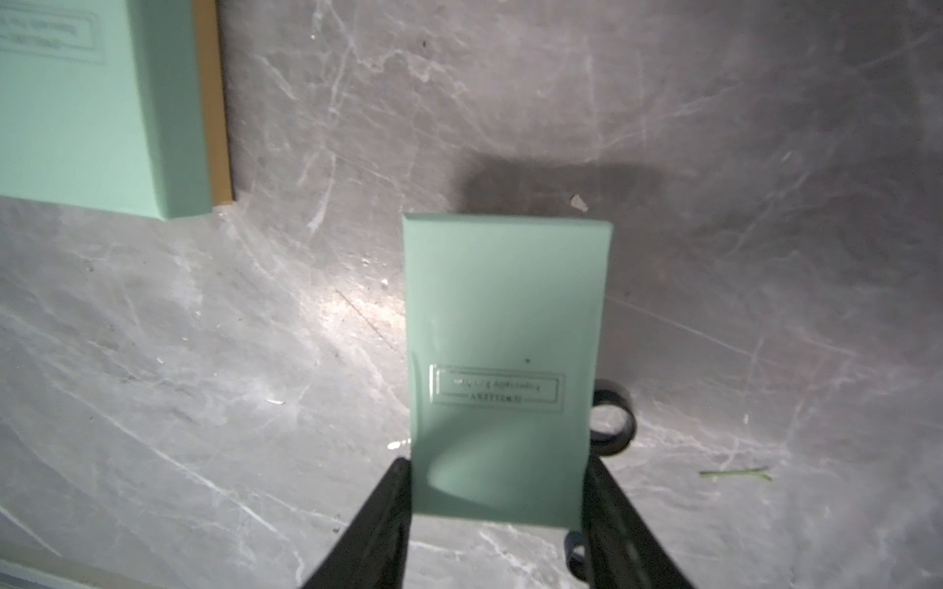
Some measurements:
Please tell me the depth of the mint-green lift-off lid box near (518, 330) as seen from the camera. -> 3.2 in
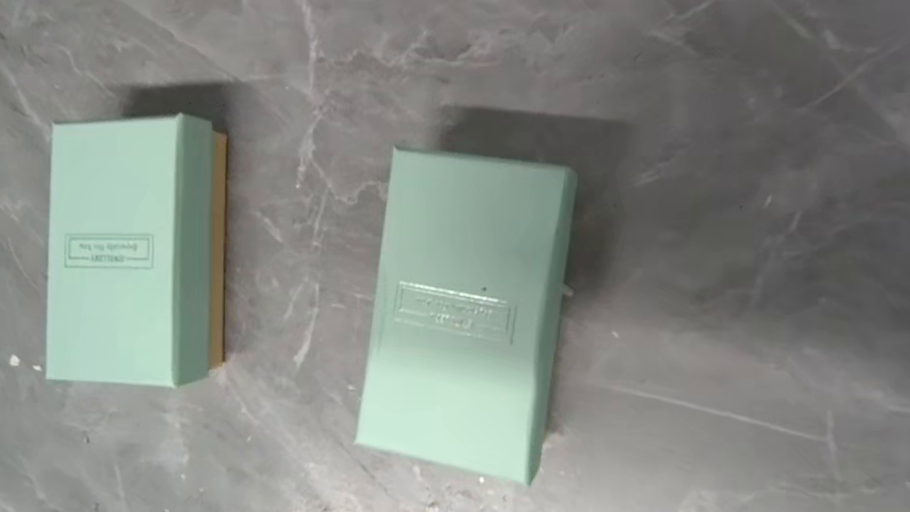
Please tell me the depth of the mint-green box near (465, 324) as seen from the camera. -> 7.2 in
